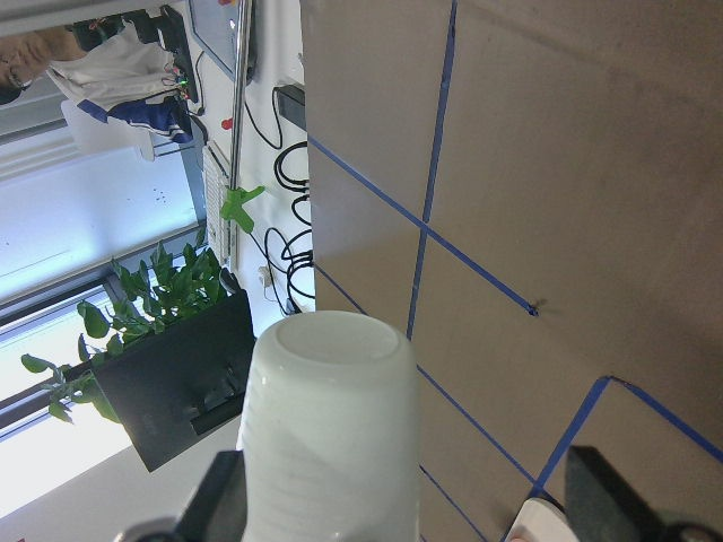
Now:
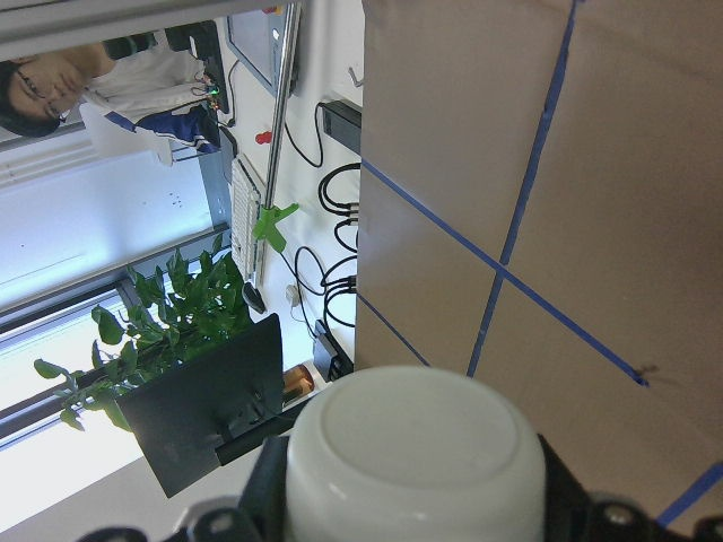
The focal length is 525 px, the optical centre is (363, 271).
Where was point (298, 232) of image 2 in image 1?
[266, 213]
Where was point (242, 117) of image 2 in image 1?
[210, 106]
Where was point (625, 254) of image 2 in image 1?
[512, 202]
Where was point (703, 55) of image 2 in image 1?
[548, 26]
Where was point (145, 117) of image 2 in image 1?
[117, 105]
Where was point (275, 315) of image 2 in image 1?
[243, 291]
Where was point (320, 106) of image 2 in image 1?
[275, 90]
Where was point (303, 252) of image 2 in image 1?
[271, 233]
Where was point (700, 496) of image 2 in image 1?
[589, 412]
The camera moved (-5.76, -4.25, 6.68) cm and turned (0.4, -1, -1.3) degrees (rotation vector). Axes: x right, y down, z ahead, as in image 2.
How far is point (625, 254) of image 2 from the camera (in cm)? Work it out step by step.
Same point in image 1: (512, 202)
Lens distortion: small
With the camera's turn undone = (512, 202) rotated by (-0.4, 1, 1.3) degrees = (523, 209)
Shift in x = 523 - 625 = -102 px
Pixels from centre = 523 - 363 = 160 px
Depth = (focal length · move right - pixels from centre · move ahead) / shift = (525 · (-5.76) - 160 · 6.68) / (-102) = (-3024 - 1068.8) / (-102) = -4092.8 / (-102) = 40.1 cm
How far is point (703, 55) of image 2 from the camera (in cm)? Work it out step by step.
Same point in image 1: (548, 26)
Lens distortion: small
With the camera's turn undone = (548, 26) rotated by (-0.4, 1, 1.3) degrees = (563, 33)
Shift in x = 563 - 703 = -140 px
Pixels from centre = 563 - 363 = 200 px
Depth = (focal length · move right - pixels from centre · move ahead) / shift = (525 · (-5.76) - 200 · 6.68) / (-140) = (-3024 - 1336) / (-140) = -4360 / (-140) = 31.1 cm
